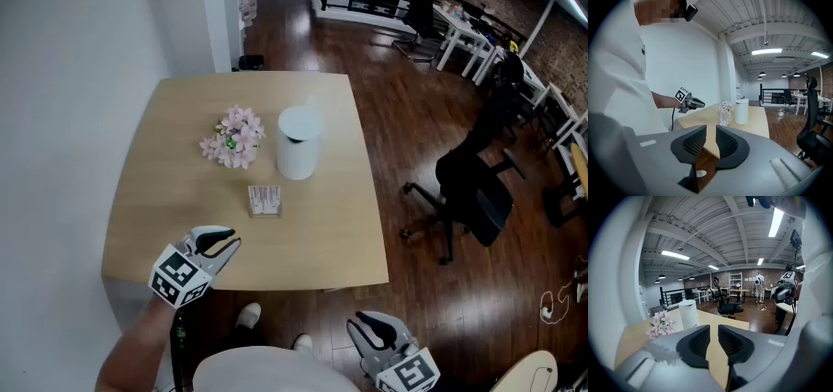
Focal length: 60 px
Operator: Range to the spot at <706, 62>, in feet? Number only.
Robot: 3.9
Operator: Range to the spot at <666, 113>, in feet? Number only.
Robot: 2.2
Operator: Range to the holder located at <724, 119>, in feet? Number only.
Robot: 1.6
